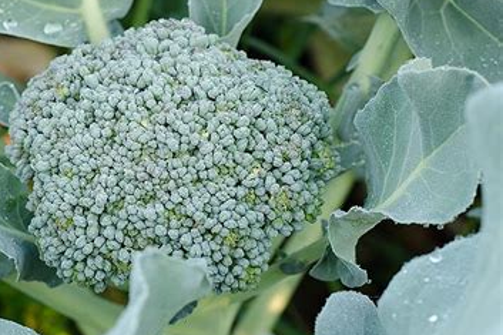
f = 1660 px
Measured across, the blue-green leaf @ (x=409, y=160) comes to 56 mm.
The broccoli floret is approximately 137 mm in width.
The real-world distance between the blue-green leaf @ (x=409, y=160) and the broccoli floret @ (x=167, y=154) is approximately 102 mm.
